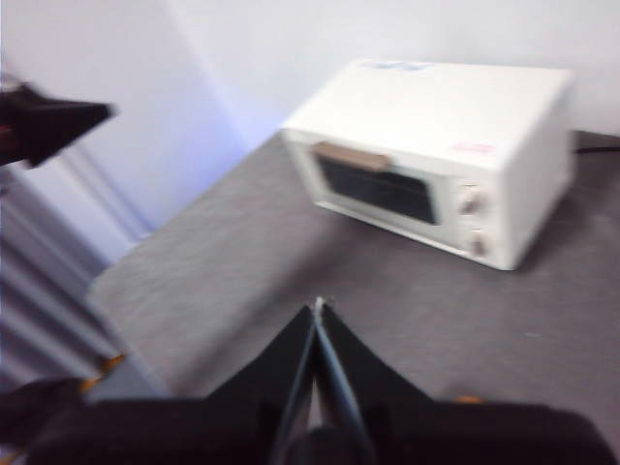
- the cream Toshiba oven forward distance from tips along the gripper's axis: 15 inches
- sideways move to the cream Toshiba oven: right by 6 inches
